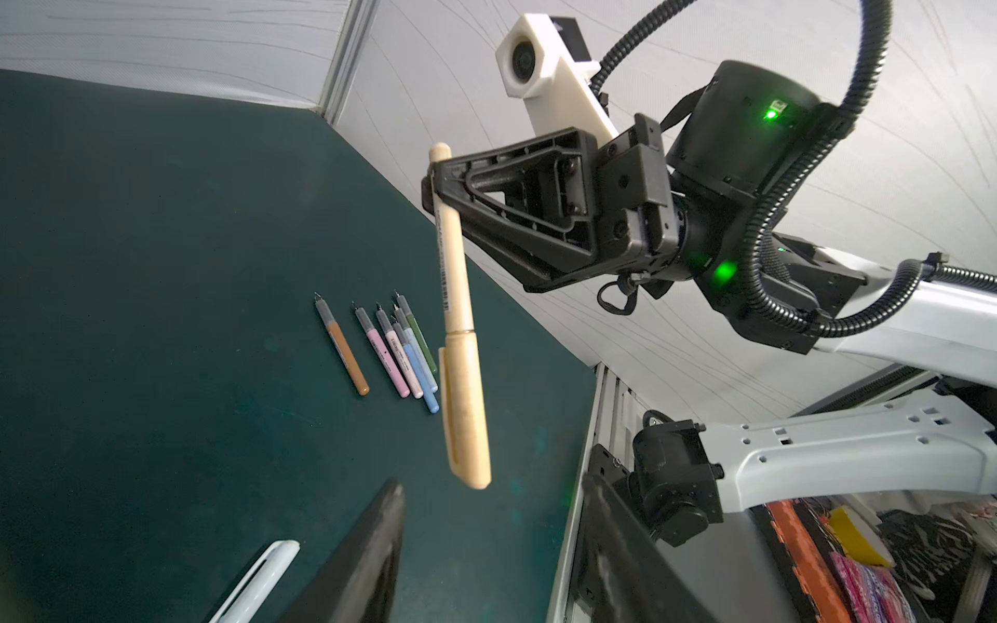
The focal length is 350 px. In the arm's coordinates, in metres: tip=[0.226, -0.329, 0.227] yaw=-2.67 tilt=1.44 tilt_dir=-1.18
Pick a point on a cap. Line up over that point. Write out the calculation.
Cap: pixel (468, 416)
Going straight down, the gripper lands: below the picture
Gap right in the picture ≈ 0.000 m
Gap up in the picture ≈ 0.035 m
Picture right, in the arm's axes = (cos(yaw), sin(yaw)) = (cos(-2.67), sin(-2.67)) = (-0.891, -0.454)
Picture up, in the arm's axes = (-sin(yaw), cos(yaw)) = (0.454, -0.891)
Move = gap right × picture right + gap up × picture up = 0.000 × (-0.891, -0.454) + 0.035 × (0.454, -0.891) = (0.016, -0.031) m
New position = tip + move = (0.226, -0.329) + (0.016, -0.031) = (0.242, -0.360) m
Length of the move = √(0.016² + (-0.031)²) = 0.035 m
Lined up already (within 0.02 m)? 0.035 ≥ 0.02, so no
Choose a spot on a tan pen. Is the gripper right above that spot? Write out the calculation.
Tan pen: pixel (458, 301)
Going straight down, the gripper lands: below the picture
Gap right in the picture ≈ -0.018 m
Gap up in the picture ≈ 0.065 m
Picture right, in the arm's axes = (cos(yaw), sin(yaw)) = (cos(-2.67), sin(-2.67)) = (-0.891, -0.454)
Picture up, in the arm's axes = (-sin(yaw), cos(yaw)) = (0.454, -0.891)
Move = gap right × picture right + gap up × picture up = -0.018 × (-0.891, -0.454) + 0.065 × (0.454, -0.891) = (0.046, -0.050) m
New position = tip + move = (0.226, -0.329) + (0.046, -0.050) = (0.272, -0.379) m
Length of the move = √(0.046² + (-0.050)²) = 0.068 m
Lined up (within 0.02 m)? 0.068 ≥ 0.02, so no
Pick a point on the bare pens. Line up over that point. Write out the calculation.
Bare pens: pixel (387, 360)
Going straight down, the gripper lands: below the picture
Gap right in the picture ≈ 0.004 m
Gap up in the picture ≈ 0.224 m
Picture right, in the arm's axes = (cos(yaw), sin(yaw)) = (cos(-2.67), sin(-2.67)) = (-0.891, -0.454)
Picture up, in the arm's axes = (-sin(yaw), cos(yaw)) = (0.454, -0.891)
Move = gap right × picture right + gap up × picture up = 0.004 × (-0.891, -0.454) + 0.224 × (0.454, -0.891) = (0.098, -0.201) m
New position = tip + move = (0.226, -0.329) + (0.098, -0.201) = (0.324, -0.530) m
Length of the move = √(0.098² + (-0.201)²) = 0.224 m
Lined up already (within 0.02 m)? 0.224 ≥ 0.02, so no
